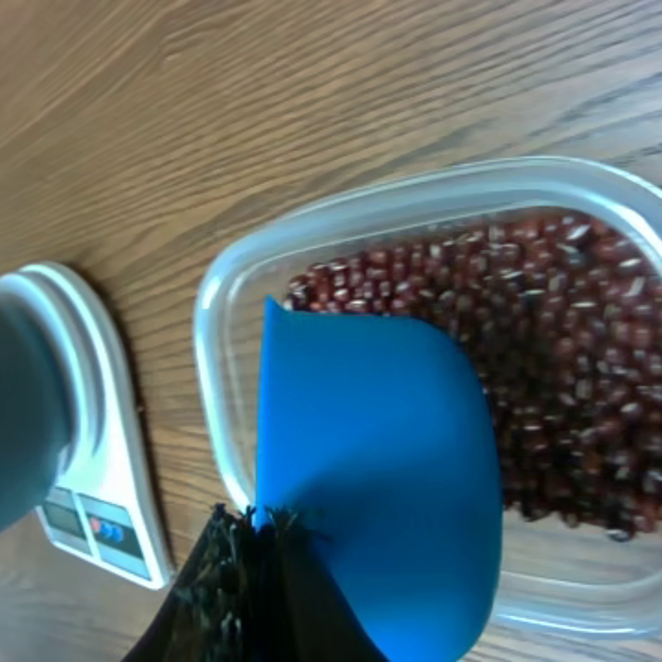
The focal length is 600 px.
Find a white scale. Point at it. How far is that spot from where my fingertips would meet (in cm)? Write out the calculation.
Where the fingertips would meet: pixel (269, 547), depth ≈ 9.5 cm
White scale: pixel (98, 513), depth ≈ 41.2 cm
Ahead = object depth − fingertip depth = 41.2 − 9.5 = 31.7 cm
Right of the fingertips ≈ -11.9 cm
Down from the fingertips ≈ 9.4 cm
Straight-line distance = √(ahead² + right² + down²) = √(31.7² + (-11.9)² + 9.4²) = 35.1 cm
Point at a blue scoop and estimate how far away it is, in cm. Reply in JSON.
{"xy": [376, 429], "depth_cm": 11.4}
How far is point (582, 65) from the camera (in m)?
0.183
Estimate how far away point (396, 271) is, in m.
0.201
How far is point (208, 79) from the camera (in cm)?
29.2
